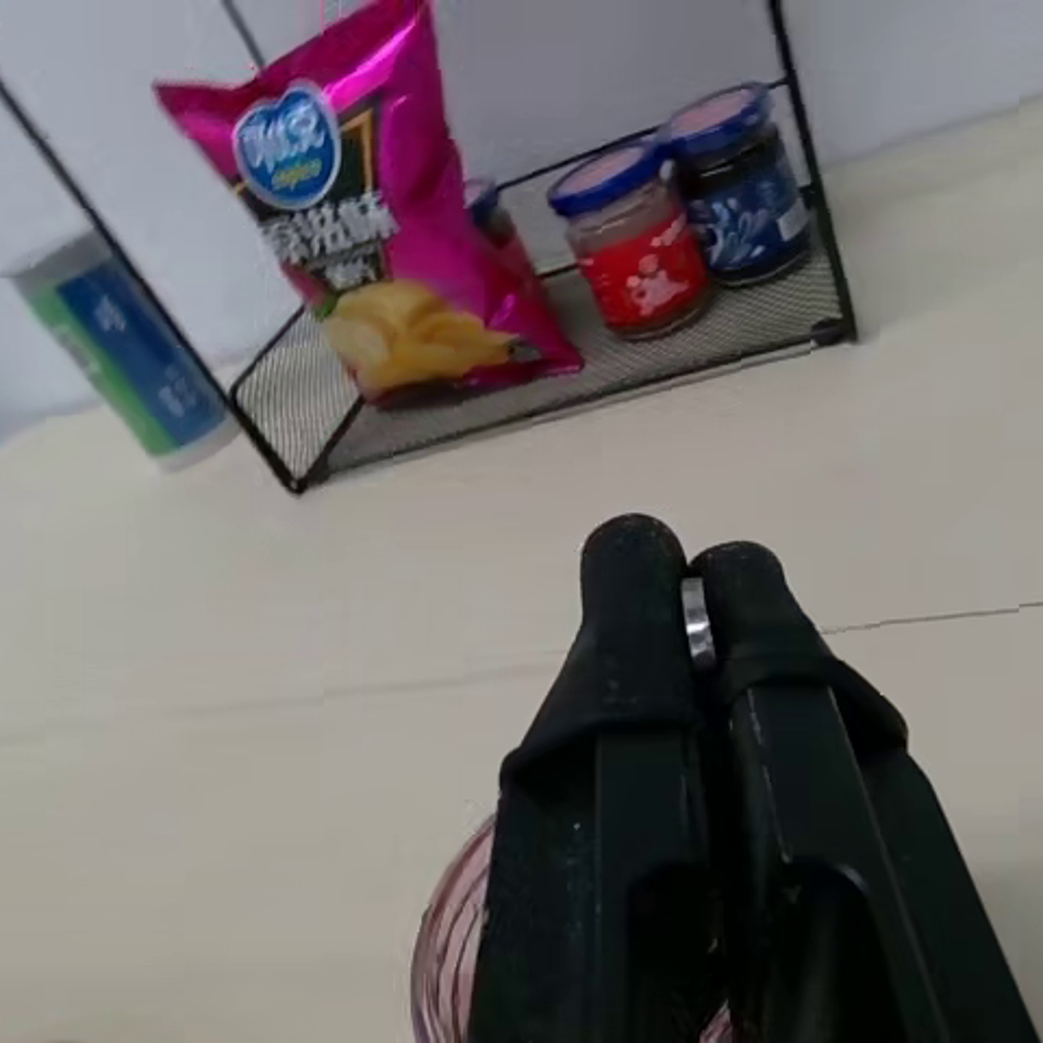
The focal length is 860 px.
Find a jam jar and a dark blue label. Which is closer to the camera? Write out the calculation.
Jam jar: pixel (633, 240), depth ≈ 40.5 cm
Dark blue label: pixel (103, 298), depth ≈ 51.1 cm
Depths: 40.5 < 51.1
Closer: jam jar
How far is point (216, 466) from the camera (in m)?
0.546
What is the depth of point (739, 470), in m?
0.331
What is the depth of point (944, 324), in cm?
35.5
